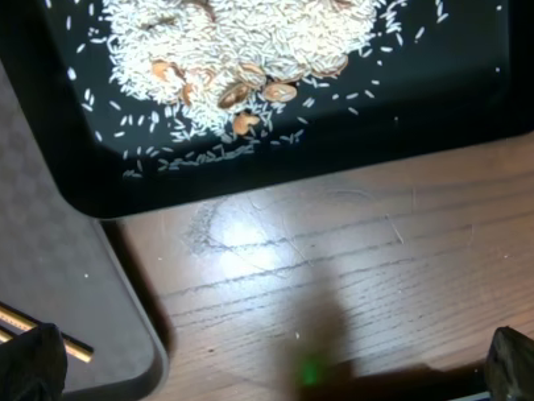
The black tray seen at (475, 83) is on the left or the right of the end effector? Right, as far as I can tell.
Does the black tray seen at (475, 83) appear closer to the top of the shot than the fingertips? Yes.
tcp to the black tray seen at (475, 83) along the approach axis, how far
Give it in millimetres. Around 180 millimetres to go.
